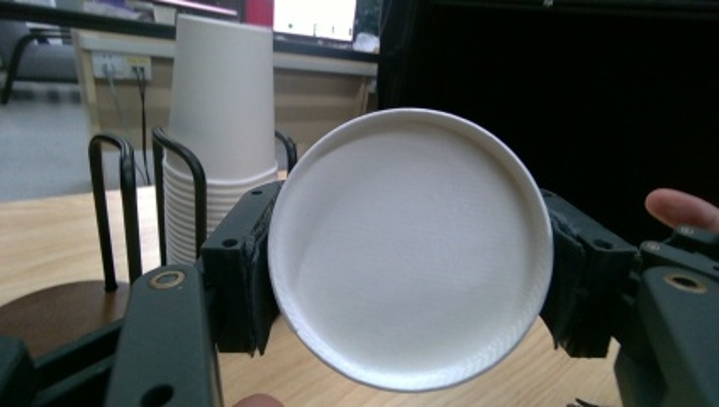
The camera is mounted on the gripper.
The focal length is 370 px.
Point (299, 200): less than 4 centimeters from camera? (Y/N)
N.
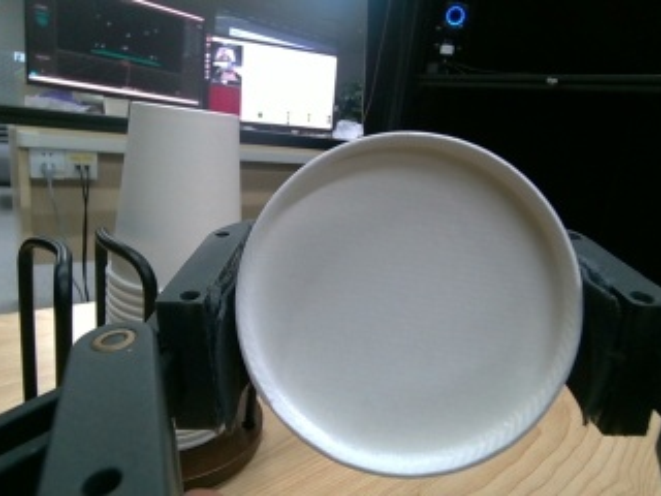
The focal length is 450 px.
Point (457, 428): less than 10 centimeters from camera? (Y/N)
Y.
